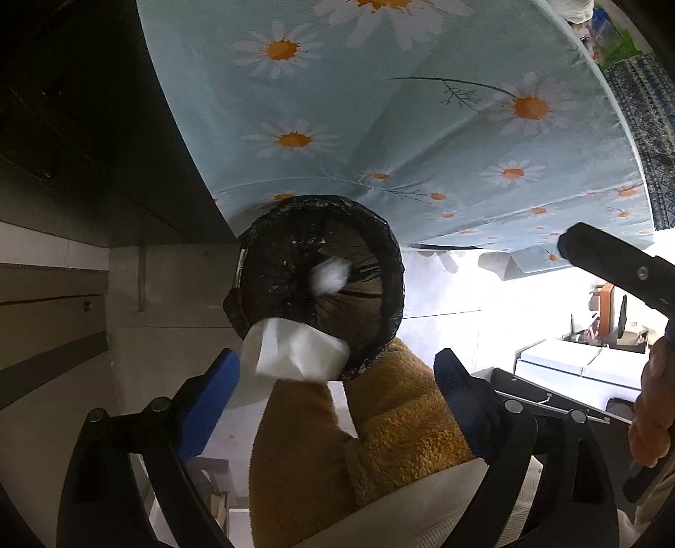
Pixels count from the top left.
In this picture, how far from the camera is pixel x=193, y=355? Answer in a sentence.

It's roughly 29 in from the lens.

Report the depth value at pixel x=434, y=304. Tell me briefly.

About 41 in from the camera.

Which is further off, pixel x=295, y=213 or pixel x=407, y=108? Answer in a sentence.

That's pixel x=295, y=213.

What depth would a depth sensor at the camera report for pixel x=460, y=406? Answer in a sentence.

It's roughly 3 in from the lens.

